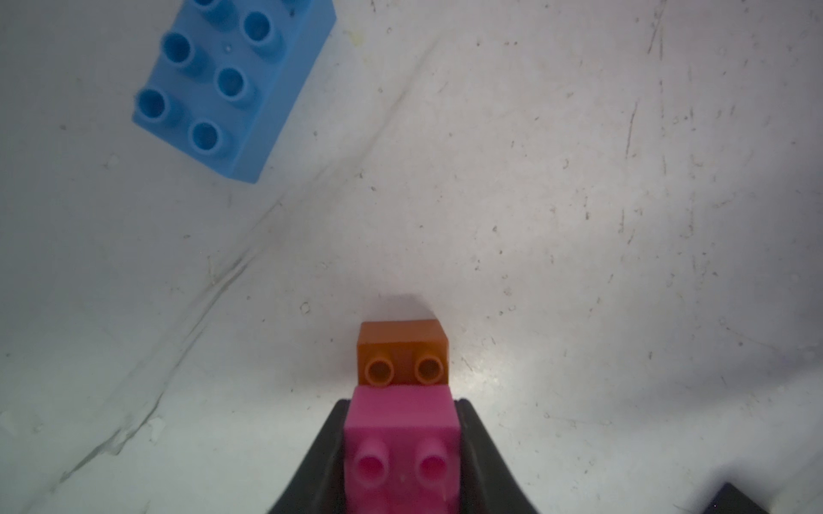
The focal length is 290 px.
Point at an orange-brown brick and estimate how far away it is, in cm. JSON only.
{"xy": [402, 351], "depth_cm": 9.6}
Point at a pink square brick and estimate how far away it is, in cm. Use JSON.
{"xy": [402, 449], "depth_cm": 7.6}
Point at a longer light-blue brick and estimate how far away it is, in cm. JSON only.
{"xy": [232, 84], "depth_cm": 8.4}
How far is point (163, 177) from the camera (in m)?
0.105
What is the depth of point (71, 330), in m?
0.109
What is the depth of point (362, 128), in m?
0.107
